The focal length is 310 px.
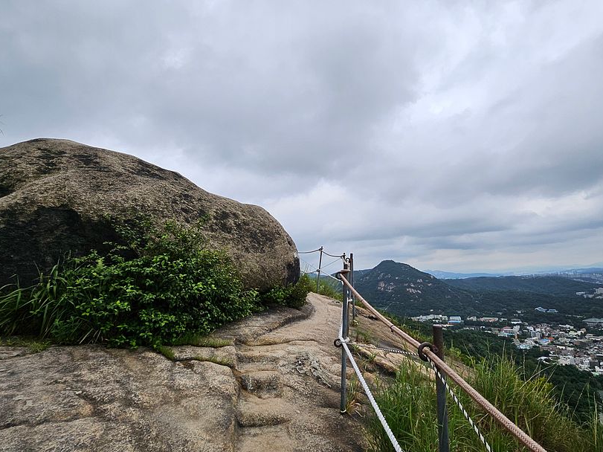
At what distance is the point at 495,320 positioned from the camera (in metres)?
16.8

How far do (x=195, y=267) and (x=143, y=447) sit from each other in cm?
302

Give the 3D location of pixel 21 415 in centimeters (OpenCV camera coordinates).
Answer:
(-241, 164, 279)

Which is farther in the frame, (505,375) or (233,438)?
(505,375)

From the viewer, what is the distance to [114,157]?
6.90 meters

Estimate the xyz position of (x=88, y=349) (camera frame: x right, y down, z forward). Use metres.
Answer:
(-2.70, 1.57, 4.07)

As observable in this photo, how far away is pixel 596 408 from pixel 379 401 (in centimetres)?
238

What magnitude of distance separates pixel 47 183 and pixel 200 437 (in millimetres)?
5140

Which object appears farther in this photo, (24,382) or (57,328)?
(57,328)

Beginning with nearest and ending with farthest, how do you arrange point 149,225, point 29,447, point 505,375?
point 29,447
point 505,375
point 149,225

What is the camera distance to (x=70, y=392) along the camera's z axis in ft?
10.4

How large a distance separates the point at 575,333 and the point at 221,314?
12.2 metres

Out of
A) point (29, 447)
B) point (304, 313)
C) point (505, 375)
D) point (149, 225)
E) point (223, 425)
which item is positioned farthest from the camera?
point (304, 313)

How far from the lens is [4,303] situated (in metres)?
4.53

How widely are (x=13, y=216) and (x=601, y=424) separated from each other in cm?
816

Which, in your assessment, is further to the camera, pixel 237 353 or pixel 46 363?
pixel 237 353

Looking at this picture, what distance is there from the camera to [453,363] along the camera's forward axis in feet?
16.7

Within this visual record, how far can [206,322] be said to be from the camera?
5157 mm

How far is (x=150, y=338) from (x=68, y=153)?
4.61 meters

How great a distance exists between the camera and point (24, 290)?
15.4 feet

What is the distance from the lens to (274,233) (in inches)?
328

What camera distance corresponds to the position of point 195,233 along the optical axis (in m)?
5.80

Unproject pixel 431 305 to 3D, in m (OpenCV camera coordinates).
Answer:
(11.34, 6.89, 26.58)
